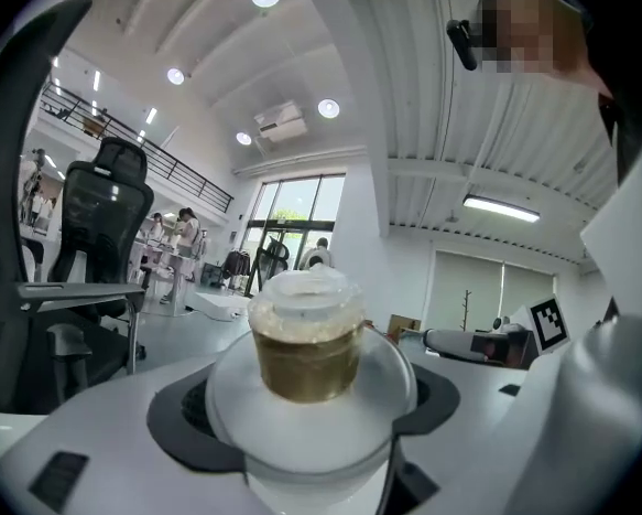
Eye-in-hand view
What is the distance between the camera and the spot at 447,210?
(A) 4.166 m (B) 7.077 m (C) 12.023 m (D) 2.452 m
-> (D) 2.452 m
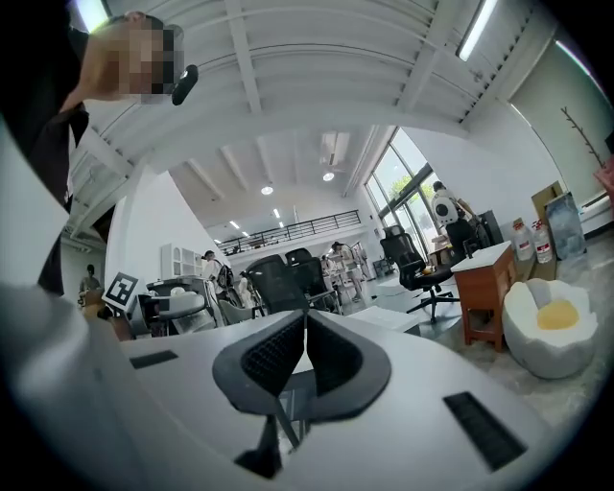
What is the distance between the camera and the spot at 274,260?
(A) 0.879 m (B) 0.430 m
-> (A) 0.879 m
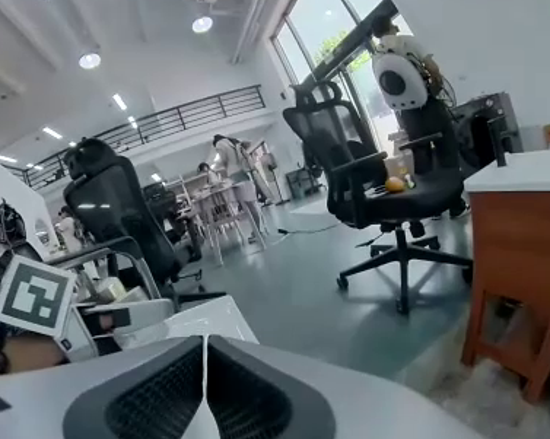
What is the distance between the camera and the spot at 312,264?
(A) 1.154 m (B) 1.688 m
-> (B) 1.688 m
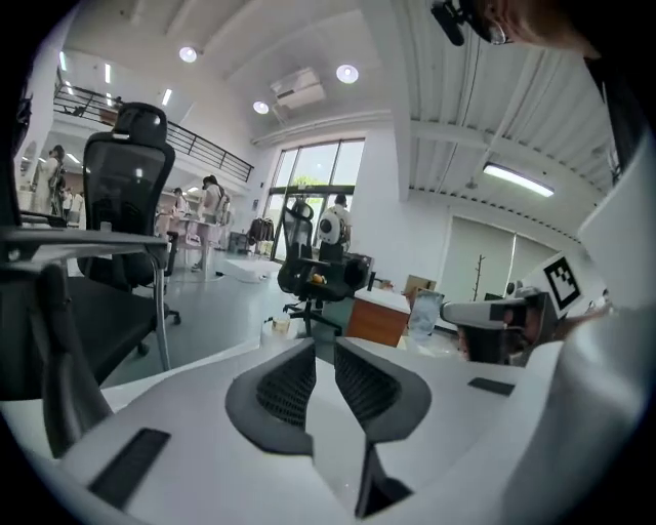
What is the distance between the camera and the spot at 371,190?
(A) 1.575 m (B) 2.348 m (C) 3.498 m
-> (C) 3.498 m
